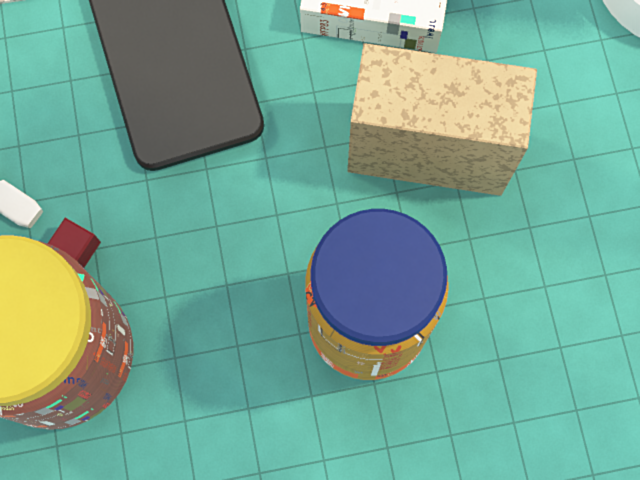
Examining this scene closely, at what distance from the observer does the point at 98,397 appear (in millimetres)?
495

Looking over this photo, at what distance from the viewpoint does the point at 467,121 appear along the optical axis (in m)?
0.488

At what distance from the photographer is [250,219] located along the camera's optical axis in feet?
1.821

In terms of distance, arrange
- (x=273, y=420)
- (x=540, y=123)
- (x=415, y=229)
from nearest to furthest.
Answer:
(x=415, y=229) → (x=273, y=420) → (x=540, y=123)

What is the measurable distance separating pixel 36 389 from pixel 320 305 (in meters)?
0.123

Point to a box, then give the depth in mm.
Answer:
(440, 119), 488 mm

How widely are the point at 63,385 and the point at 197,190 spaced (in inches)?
5.96

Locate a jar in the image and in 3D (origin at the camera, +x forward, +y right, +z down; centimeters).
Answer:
[374, 292], at (42.8, 2.3, 2.2)

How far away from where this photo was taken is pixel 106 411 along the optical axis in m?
0.529

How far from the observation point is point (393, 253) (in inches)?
17.02

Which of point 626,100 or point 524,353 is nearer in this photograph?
point 524,353

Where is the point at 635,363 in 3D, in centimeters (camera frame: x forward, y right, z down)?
(53.5, 16.3, 6.4)

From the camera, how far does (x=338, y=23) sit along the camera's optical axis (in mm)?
564

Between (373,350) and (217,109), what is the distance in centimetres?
18.5

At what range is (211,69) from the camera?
56.6cm

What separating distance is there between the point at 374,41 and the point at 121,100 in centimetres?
14.4

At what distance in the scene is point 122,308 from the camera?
21.38 inches

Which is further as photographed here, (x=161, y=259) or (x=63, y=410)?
(x=161, y=259)

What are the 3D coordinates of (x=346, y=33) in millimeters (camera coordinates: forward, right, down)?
(574, 15, -115)
